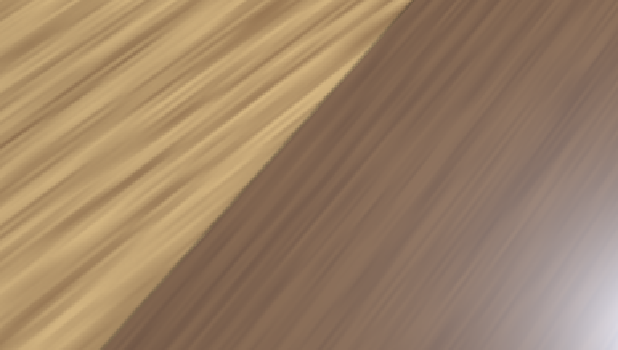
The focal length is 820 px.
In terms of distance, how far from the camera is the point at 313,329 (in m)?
0.18

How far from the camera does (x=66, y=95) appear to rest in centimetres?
19.7

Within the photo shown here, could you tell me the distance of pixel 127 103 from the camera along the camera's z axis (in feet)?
0.65

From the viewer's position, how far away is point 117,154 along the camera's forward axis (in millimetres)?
193

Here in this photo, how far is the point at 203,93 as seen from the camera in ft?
0.66

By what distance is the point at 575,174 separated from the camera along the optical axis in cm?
19.8

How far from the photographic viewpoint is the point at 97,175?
7.50 inches

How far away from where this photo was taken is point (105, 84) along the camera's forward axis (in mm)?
199
